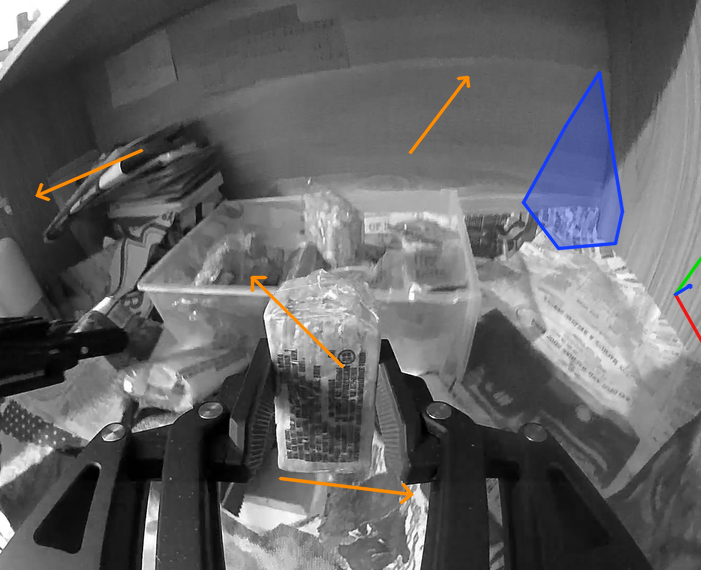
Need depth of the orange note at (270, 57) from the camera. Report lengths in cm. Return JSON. {"result_cm": 30.7}
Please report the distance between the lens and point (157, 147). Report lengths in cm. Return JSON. {"result_cm": 33.7}
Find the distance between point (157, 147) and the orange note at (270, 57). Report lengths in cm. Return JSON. {"result_cm": 18.3}
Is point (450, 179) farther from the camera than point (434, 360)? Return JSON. {"result": true}
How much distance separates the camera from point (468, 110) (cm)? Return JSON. {"result_cm": 30.8}
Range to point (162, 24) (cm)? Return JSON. {"result_cm": 27.7}
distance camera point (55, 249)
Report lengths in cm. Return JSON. {"result_cm": 35.0}
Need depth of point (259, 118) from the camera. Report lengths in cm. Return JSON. {"result_cm": 36.1}
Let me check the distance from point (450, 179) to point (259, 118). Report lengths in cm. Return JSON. {"result_cm": 24.8}
